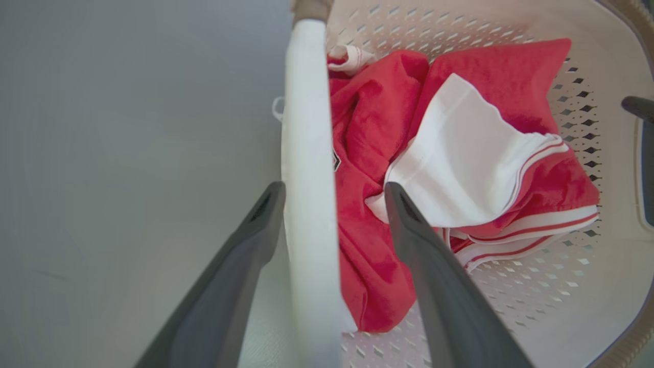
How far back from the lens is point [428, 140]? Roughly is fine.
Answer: 0.15 metres
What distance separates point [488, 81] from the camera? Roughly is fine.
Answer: 0.15 metres
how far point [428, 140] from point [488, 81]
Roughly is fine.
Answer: 0.05 metres
